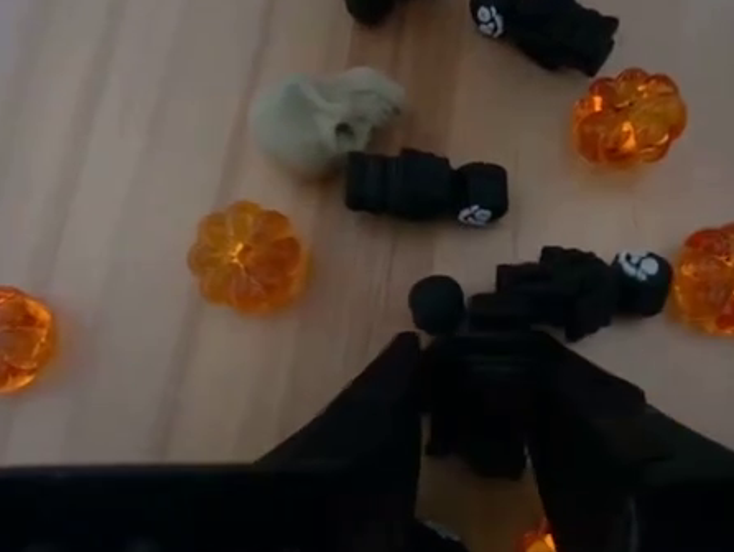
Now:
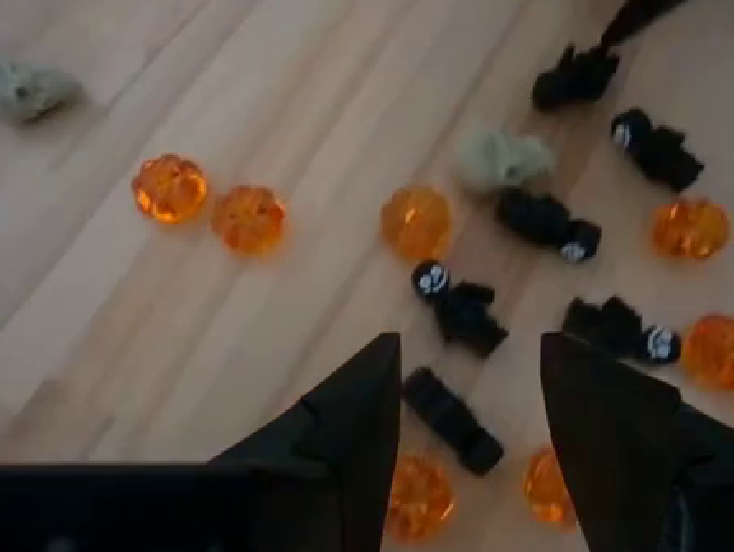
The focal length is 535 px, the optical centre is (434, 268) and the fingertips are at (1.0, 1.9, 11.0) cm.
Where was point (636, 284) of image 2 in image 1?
[578, 220]
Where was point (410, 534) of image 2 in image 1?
out of view
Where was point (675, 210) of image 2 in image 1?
[598, 101]
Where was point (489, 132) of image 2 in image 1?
[292, 85]
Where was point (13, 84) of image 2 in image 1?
out of view
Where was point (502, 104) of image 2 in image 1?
[315, 35]
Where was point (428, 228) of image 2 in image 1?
[269, 260]
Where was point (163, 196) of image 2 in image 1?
out of view
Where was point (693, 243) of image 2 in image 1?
[638, 139]
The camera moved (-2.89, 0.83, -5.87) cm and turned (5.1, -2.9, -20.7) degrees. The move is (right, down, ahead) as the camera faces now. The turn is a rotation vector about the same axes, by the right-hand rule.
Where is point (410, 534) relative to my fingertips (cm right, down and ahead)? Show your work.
Match in image 1: out of view, so can't triangulate
Depth ≈ 14.3 cm
Right of the camera = (x - centre x) * depth / focal length = (410 - 434) * 14.3 / 535 = -0.6 cm
Down from the camera = (y - centre y) * depth / focal length = (534 - 268) * 14.3 / 535 = 7.1 cm
From the fingertips = (right, down, depth) - fingertips = (-0.6, 7.1, 14.3) - (1.0, 1.9, 11.0) = (-1.6, 5.2, 3.3) cm
Between the fingers? no
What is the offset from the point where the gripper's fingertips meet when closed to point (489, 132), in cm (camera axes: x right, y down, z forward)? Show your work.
Match in image 1: (292, 85)
Lens distortion: small
Corrected for the turn = (292, 85) rotated by (-5.1, 2.9, 20.7) degrees = (386, 105)
Parallax in x = 386 - 489 = -103 px
Pixels from centre = 386 - 434 = -48 px
Depth = (focal length * move right - pixels from centre * move ahead) / parallax = (535 * (-2.89) - (-48) * (-5.87)) / (-103) = (-1546.15 - 281.76) / (-103) = -1827.91 / (-103) = 17.7 cm
Right of the camera = (x - centre x) * depth / focal length = (489 - 434) * 17.7 / 535 = 1.8 cm
Down from the camera = (y - centre y) * depth / focal length = (132 - 268) * 17.7 / 535 = -4.5 cm
From the fingertips = (right, down, depth) - fingertips = (1.8, -4.5, 17.7) - (1.0, 1.9, 11.0) = (0.8, -6.4, 6.7) cm
Between the fingers? no
